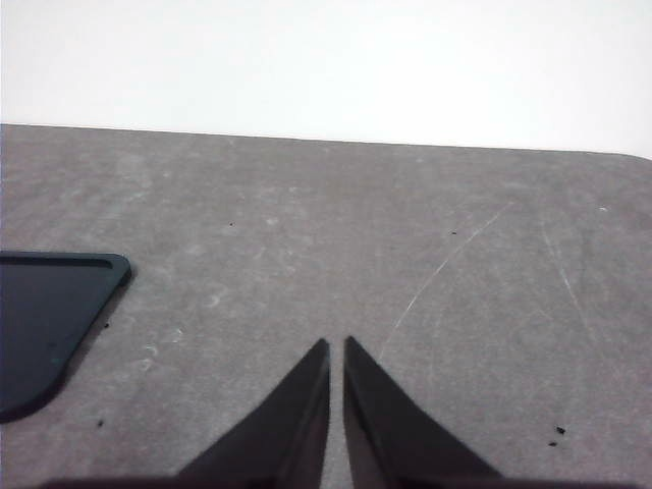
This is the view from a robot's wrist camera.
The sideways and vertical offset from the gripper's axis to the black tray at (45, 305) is 21 cm to the left and 9 cm down.
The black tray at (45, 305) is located 29 cm from the end effector's fingertips.
